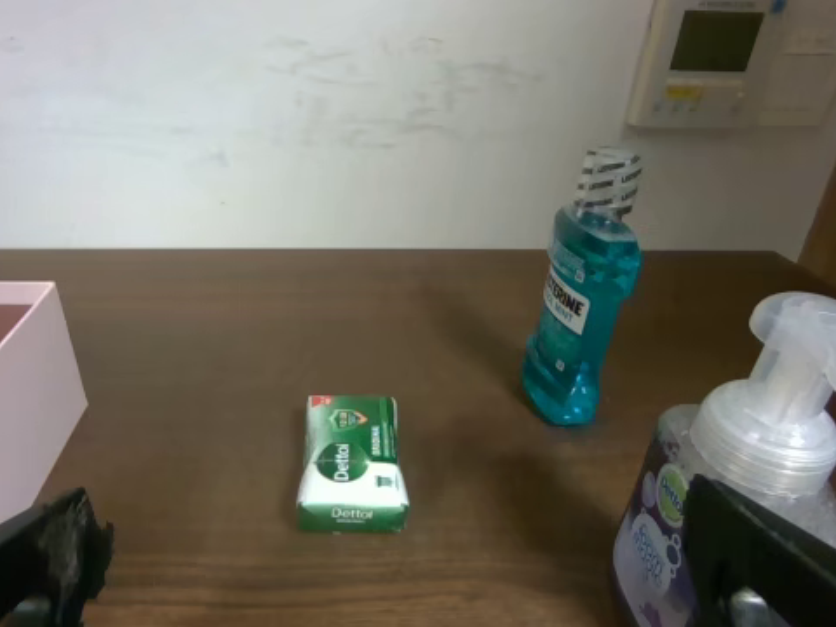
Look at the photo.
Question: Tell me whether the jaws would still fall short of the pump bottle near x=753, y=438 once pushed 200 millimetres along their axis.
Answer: No

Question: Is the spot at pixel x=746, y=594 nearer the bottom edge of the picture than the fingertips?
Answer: Yes

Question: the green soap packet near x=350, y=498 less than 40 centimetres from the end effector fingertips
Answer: Yes

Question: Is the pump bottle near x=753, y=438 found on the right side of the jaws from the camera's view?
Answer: Yes

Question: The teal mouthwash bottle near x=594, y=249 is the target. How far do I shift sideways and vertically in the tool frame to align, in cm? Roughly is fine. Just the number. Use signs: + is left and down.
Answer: -13, 3

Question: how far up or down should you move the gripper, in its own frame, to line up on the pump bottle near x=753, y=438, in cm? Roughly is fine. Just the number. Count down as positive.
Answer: 5

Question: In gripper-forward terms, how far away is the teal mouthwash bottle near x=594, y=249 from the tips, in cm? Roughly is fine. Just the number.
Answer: 24

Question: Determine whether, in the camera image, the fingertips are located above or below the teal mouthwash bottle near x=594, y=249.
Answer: Below

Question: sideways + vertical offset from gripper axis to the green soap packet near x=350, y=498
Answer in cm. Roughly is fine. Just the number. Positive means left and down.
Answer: 1, 13

